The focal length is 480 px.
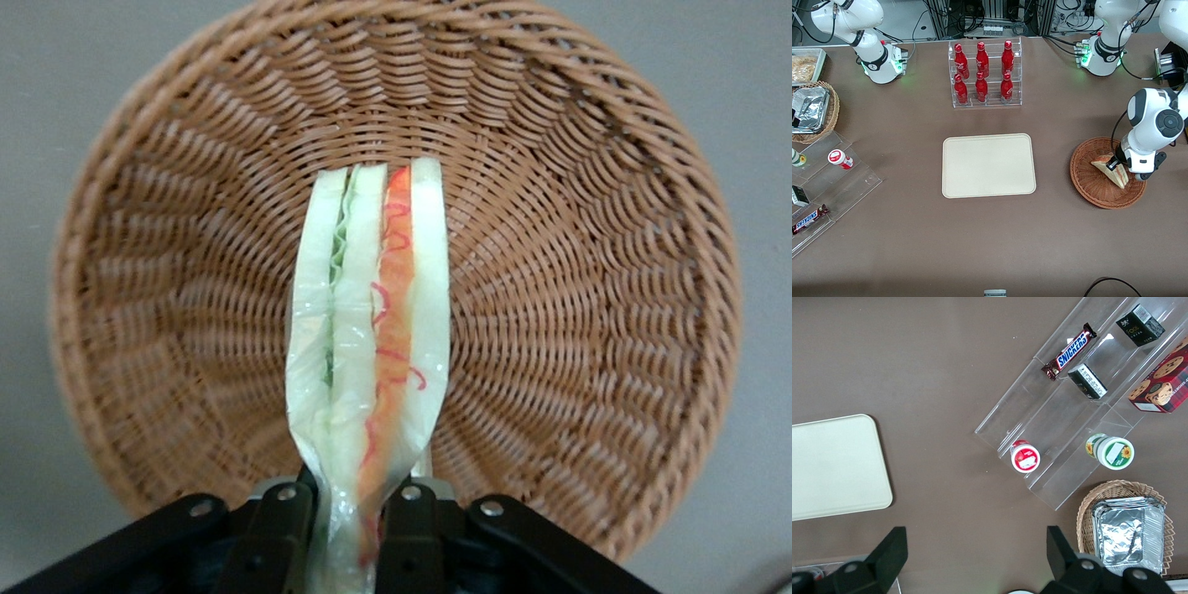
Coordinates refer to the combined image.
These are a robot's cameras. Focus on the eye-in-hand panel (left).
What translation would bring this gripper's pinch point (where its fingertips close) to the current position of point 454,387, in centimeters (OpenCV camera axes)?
(4.1, -0.9, 9.0)

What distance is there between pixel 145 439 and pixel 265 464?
0.062 m

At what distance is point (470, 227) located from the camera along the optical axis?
0.763 feet

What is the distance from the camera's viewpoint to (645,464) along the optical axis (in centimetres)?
22.0

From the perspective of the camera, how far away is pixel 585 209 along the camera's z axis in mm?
231

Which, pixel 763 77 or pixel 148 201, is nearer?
pixel 148 201

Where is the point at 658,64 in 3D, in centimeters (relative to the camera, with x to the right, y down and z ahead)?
(12.6, -11.6, 23.2)

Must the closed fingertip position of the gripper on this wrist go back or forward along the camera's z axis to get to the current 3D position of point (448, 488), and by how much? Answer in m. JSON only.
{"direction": "back", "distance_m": 0.037}

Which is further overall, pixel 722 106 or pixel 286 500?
pixel 722 106

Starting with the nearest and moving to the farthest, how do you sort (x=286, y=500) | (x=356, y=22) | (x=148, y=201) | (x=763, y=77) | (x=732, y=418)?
(x=286, y=500)
(x=356, y=22)
(x=148, y=201)
(x=763, y=77)
(x=732, y=418)

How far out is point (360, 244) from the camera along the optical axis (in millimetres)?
156

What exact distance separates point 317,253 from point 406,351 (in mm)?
45

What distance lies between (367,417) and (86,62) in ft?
0.764

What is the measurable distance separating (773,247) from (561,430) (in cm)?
14.6

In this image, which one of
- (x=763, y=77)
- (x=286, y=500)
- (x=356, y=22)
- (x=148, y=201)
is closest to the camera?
(x=286, y=500)

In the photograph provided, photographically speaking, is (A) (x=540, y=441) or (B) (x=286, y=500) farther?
(A) (x=540, y=441)

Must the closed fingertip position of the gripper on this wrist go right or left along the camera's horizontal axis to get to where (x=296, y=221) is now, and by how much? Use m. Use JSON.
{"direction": "left", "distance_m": 0.038}

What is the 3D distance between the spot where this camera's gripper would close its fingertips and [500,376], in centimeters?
10.8

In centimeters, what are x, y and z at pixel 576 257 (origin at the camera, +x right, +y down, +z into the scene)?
(8.7, -2.2, 23.6)

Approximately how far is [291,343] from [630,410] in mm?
174

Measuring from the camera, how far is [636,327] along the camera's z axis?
228 mm

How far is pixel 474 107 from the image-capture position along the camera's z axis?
0.216m

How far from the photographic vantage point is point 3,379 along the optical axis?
0.886 ft

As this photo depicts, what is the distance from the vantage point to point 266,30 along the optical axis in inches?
6.93

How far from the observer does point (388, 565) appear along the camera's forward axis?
0.282 ft

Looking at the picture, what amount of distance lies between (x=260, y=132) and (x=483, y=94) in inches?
4.02

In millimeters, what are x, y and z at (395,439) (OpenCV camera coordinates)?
(-1, 37, 130)
